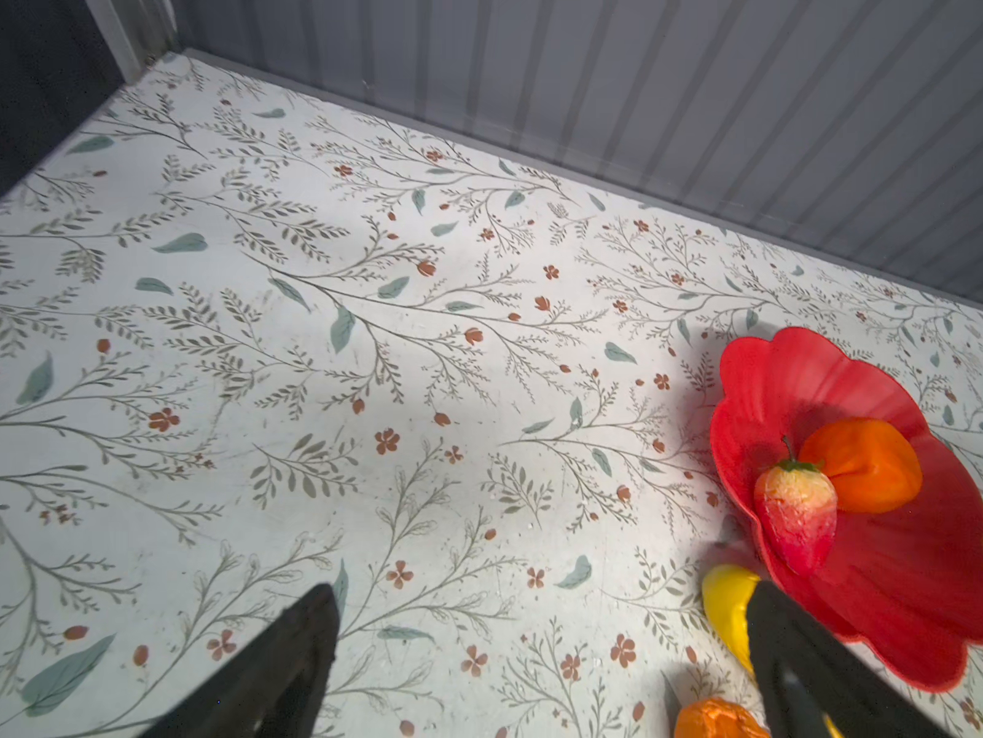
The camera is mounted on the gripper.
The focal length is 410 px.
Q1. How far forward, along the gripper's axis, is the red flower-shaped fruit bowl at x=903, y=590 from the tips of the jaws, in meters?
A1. Still 0.151 m.

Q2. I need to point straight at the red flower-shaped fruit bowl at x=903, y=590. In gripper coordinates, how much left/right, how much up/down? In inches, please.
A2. You'd move 11.2 in right and 7.9 in down.

